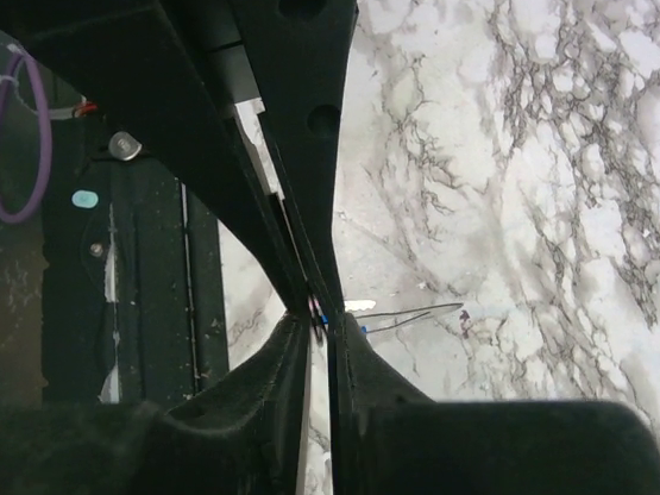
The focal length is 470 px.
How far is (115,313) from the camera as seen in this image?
0.41 m

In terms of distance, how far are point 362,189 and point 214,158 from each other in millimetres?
341

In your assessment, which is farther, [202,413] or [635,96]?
[635,96]

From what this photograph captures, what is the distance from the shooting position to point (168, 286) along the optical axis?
1.362ft

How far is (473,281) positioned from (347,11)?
0.37 meters

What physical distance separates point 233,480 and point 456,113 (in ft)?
1.51

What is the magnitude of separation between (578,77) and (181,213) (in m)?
0.42

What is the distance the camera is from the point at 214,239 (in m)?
0.43

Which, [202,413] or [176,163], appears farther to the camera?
[176,163]

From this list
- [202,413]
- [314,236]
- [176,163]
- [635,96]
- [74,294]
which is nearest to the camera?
[202,413]

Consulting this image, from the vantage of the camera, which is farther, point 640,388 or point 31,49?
point 640,388

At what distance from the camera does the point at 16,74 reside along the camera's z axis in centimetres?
46.4

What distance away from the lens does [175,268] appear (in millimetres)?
420

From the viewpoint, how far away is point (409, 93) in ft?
1.54

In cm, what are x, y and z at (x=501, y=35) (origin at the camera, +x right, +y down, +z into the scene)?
(18.0, -22.3, 48.8)

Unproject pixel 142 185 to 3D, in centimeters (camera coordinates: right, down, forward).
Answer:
(-17.5, -5.8, 43.9)

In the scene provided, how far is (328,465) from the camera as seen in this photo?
37.6 centimetres

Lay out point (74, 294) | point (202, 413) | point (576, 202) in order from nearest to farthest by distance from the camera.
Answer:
point (202, 413) → point (74, 294) → point (576, 202)

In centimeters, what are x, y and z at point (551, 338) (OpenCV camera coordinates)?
(19.6, 8.1, 40.5)

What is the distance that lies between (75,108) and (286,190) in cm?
42.6

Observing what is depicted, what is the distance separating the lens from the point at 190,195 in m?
0.44

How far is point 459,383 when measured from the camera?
39.4 cm

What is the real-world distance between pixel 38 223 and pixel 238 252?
0.18 meters
